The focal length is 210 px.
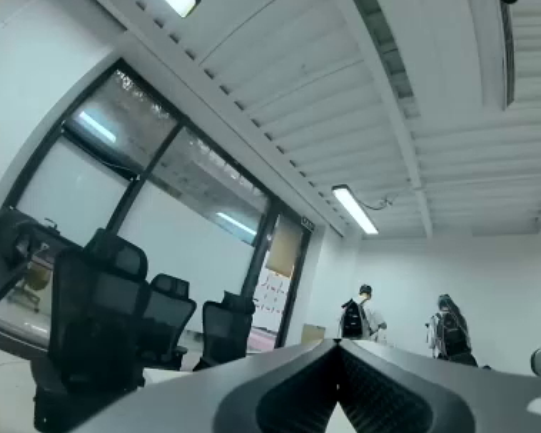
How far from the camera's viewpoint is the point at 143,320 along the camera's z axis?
5.216ft

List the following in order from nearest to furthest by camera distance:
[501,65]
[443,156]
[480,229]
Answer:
[501,65] < [443,156] < [480,229]

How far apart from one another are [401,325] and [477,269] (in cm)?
146.9

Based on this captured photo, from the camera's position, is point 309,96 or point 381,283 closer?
point 309,96

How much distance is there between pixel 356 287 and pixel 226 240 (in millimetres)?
2307

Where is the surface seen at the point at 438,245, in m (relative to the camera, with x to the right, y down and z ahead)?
(2.678, 0.442, 2.734)

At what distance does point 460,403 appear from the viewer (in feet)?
0.132

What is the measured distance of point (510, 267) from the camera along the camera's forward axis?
1.796 metres

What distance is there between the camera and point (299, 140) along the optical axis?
251.1cm

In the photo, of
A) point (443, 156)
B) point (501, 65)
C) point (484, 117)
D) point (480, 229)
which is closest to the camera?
point (501, 65)

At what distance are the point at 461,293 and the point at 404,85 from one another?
2893 millimetres

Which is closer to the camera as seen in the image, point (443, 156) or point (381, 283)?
point (443, 156)

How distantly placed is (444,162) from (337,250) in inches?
93.37

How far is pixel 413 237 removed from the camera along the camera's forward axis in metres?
3.104

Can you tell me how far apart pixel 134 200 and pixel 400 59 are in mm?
2565

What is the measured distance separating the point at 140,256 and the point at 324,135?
2.057 meters

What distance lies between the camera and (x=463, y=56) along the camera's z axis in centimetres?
79.2

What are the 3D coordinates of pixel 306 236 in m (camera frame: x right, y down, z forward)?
(0.598, 0.341, 3.636)

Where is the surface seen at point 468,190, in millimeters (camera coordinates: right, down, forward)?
(2411, -380, 1929)

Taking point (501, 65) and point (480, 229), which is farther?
point (480, 229)

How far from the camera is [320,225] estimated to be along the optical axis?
3.674 metres

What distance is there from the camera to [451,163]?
1783mm

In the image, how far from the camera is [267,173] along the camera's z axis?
2.886 m
